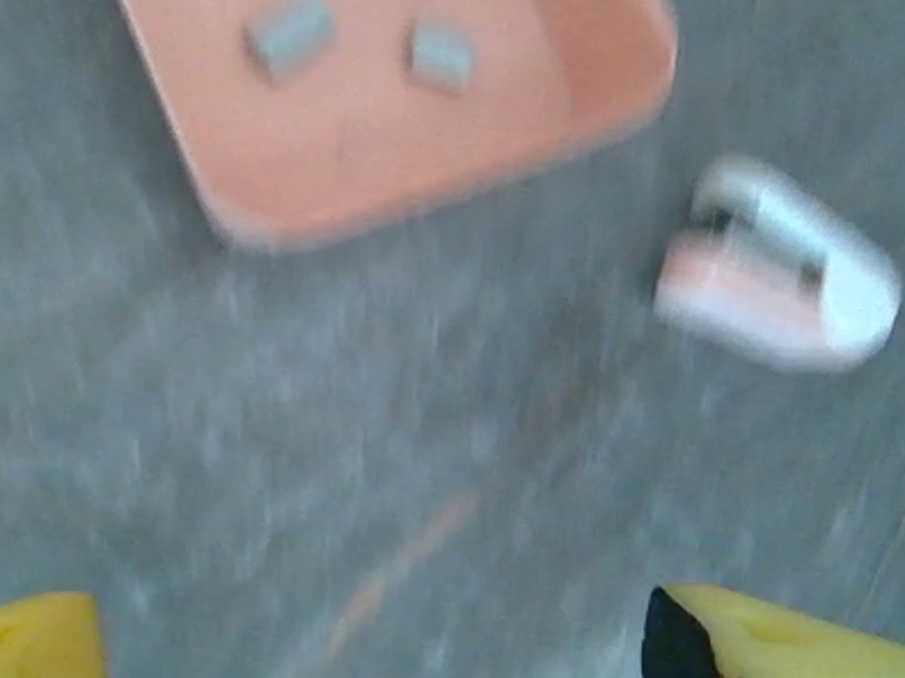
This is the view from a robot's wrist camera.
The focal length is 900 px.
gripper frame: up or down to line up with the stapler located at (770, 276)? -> Down
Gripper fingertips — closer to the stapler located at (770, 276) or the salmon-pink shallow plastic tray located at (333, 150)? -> The salmon-pink shallow plastic tray
